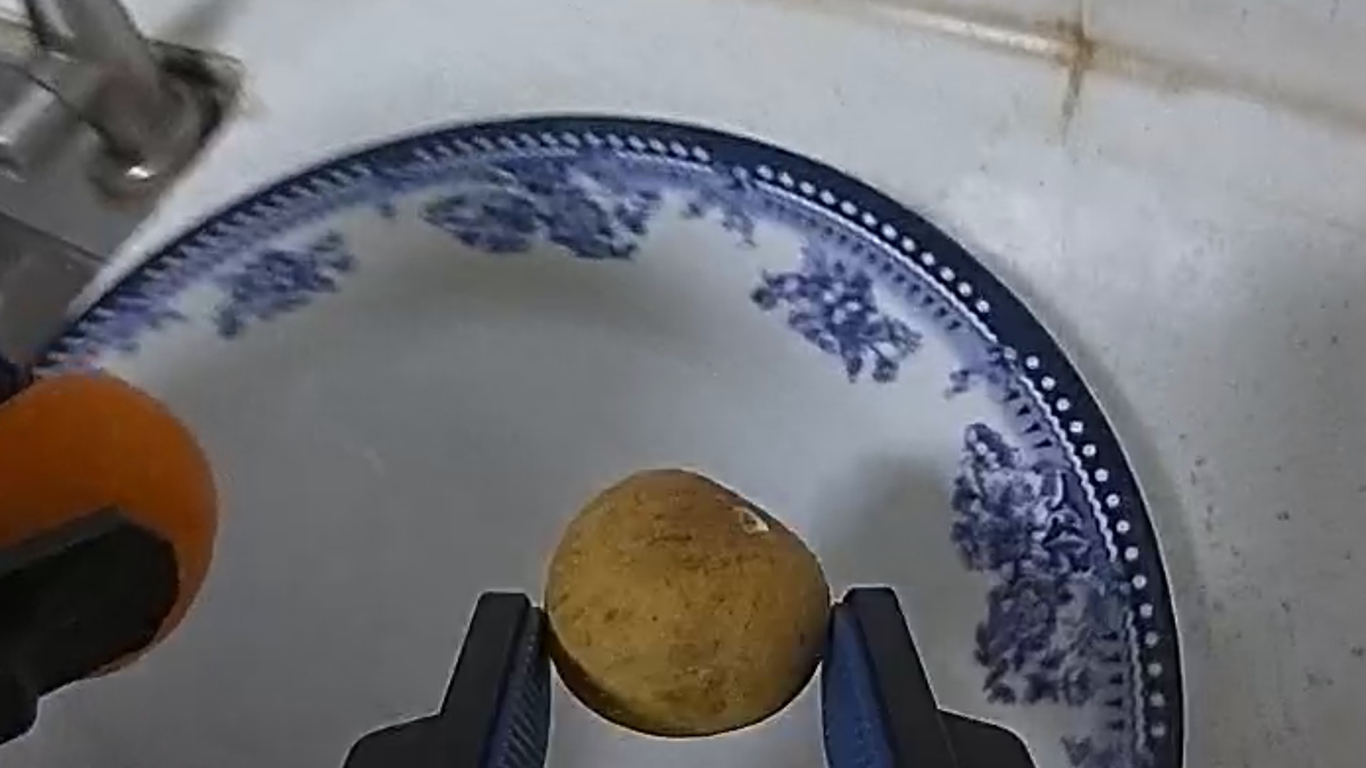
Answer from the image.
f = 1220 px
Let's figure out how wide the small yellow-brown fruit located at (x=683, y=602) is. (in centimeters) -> roughly 2.8cm
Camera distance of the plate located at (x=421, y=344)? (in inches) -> I'd say 8.4in.
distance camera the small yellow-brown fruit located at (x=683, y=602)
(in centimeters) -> It's 11.1cm away.
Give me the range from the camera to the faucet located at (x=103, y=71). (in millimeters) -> 272mm, roughly.
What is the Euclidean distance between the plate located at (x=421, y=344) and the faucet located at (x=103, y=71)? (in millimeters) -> Close to 130mm.
